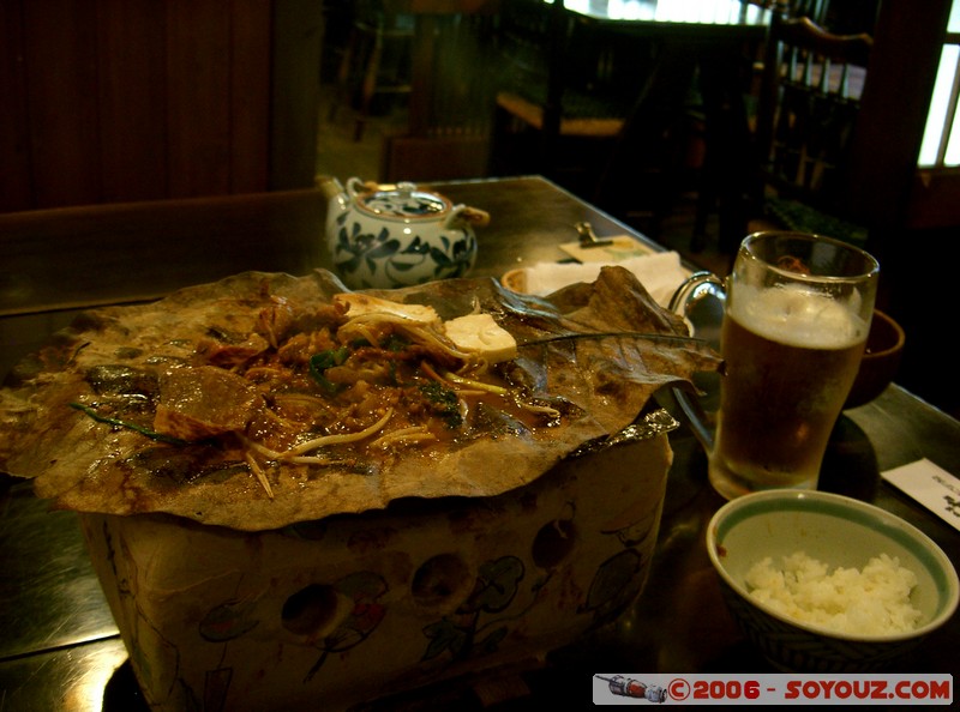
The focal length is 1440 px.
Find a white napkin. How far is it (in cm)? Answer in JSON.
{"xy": [643, 269], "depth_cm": 120.6}
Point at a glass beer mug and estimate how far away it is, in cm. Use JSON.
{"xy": [781, 356], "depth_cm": 89.5}
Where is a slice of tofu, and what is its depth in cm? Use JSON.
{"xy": [481, 337], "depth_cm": 83.3}
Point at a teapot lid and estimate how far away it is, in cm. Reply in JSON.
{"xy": [403, 203], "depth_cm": 117.8}
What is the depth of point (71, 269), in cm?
120.0
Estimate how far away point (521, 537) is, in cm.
77.9
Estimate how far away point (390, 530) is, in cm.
74.8
